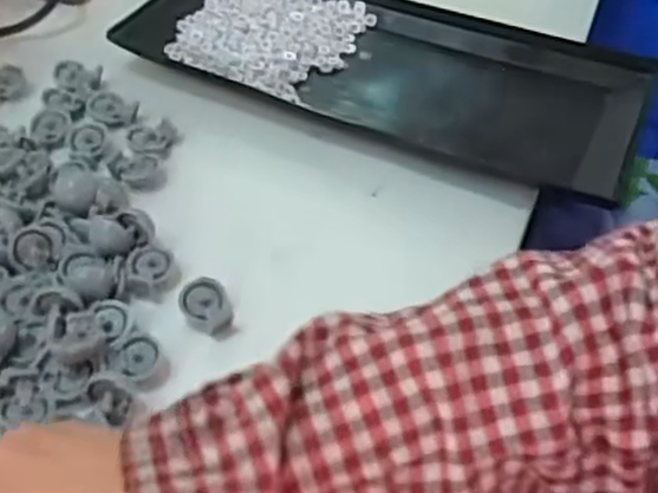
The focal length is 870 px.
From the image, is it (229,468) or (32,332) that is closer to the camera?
(229,468)

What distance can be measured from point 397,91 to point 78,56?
21.9cm

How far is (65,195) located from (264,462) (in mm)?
255

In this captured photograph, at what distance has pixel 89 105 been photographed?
554mm

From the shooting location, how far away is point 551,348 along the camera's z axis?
12.16 inches

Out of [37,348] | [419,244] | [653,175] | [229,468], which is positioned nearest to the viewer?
[229,468]

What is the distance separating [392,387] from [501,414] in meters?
0.039

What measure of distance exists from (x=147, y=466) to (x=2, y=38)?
41.0cm

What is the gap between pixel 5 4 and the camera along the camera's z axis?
0.643m

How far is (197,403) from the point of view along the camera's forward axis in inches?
12.78

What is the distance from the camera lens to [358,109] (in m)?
0.576

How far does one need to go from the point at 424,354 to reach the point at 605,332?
6.5 cm

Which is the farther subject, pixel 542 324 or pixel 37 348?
pixel 37 348

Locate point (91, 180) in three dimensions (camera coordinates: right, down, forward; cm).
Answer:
(-13.5, -3.8, 49.8)

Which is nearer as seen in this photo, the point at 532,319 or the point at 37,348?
the point at 532,319

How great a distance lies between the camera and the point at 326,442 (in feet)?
0.998

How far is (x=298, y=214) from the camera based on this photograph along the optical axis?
52.9 cm

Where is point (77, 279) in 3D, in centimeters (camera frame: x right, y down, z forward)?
(-12.9, 1.6, 45.6)

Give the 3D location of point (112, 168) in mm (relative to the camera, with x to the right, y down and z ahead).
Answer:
(-129, -47, 521)

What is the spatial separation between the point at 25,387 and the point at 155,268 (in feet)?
0.293

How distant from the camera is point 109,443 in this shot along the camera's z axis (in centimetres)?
33.3

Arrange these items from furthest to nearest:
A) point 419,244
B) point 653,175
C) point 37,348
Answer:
point 653,175, point 419,244, point 37,348

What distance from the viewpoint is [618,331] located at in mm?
308
